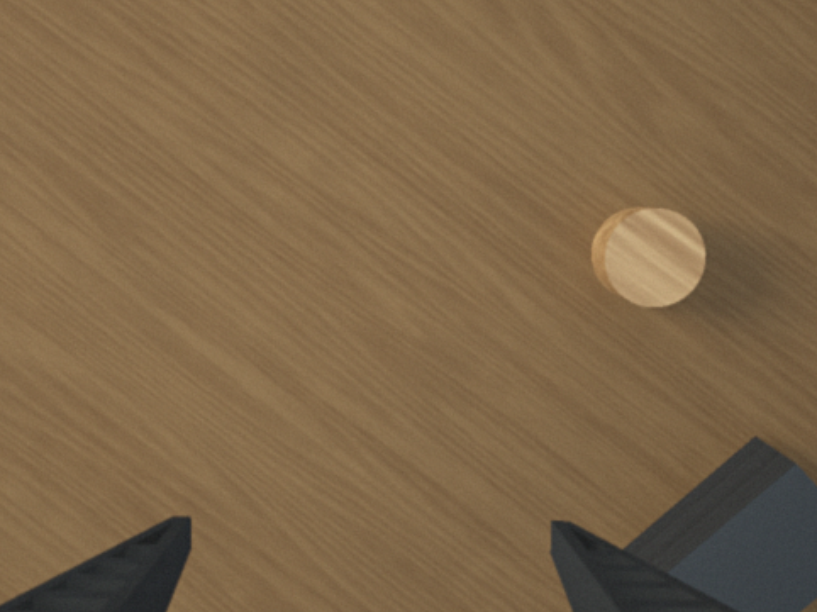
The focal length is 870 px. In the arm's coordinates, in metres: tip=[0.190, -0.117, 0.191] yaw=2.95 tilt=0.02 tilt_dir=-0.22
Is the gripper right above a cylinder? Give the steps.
Cylinder: at (648, 256)
Spot straight below the gripper: (381, 349)
Error right in the picture ≈ 0.094 m
Error up in the picture ≈ 0.039 m
Picture right, in the arm's axes = (cos(yaw), sin(yaw)) = (cos(2.95), sin(2.95)) = (-0.982, 0.190)
Picture up, in the arm's axes = (-sin(yaw), cos(yaw)) = (-0.190, -0.982)
Move = error right · picture right + error up · picture up = 0.094 · (-0.982, 0.190) + 0.039 · (-0.190, -0.982) = (-0.100, -0.020) m
New position = tip + move = (0.190, -0.117) + (-0.100, -0.020) = (0.090, -0.137) m
Distance to move = √((-0.100)² + (-0.020)²) = 0.102 m
Lined up (within 0.02 m)? 0.102 ≥ 0.02, so no
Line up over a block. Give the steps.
Block: at (746, 536)
Spot straight below the gripper: (381, 349)
Error right in the picture ≈ 0.127 m
Error up in the picture ≈ -0.057 m
Picture right, in the arm's axes = (cos(yaw), sin(yaw)) = (cos(2.95), sin(2.95)) = (-0.982, 0.190)
Picture up, in the arm's axes = (-sin(yaw), cos(yaw)) = (-0.190, -0.982)
Move = error right · picture right + error up · picture up = 0.127 · (-0.982, 0.190) + (-0.057) · (-0.190, -0.982) = (-0.114, 0.080) m
New position = tip + move = (0.190, -0.117) + (-0.114, 0.080) = (0.076, -0.037) m
Distance to move = √((-0.114)² + 0.080²) = 0.139 m
Lined up to begin with (within 0.02 m)? 0.139 ≥ 0.02, so no
